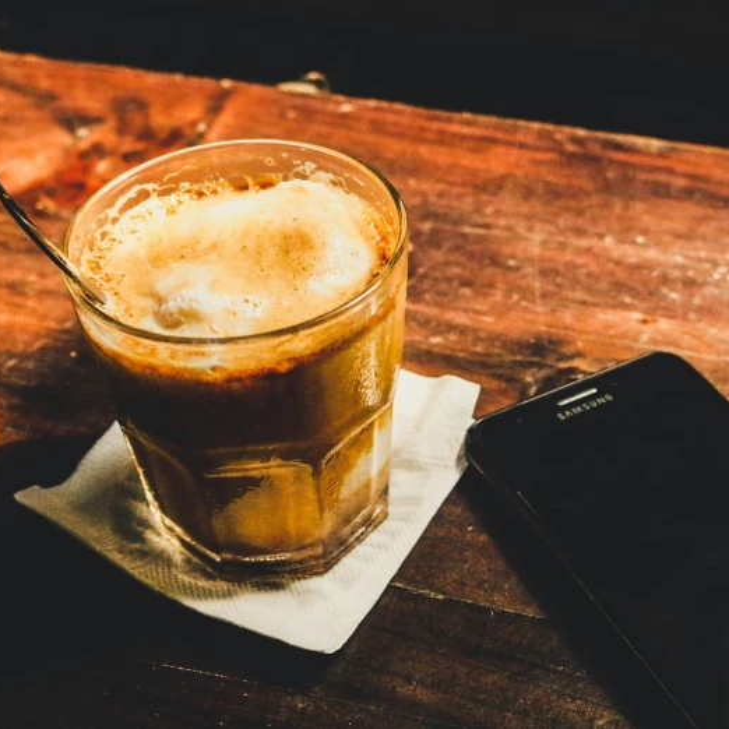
Say which is nearer to the lens: the white paper napkin at (284,602) or the glass rim. Tell me briefly.
Should be the glass rim.

The metal spoon is how far from the camera, in centimetres? Tell me briefly.
Around 26.5 centimeters.

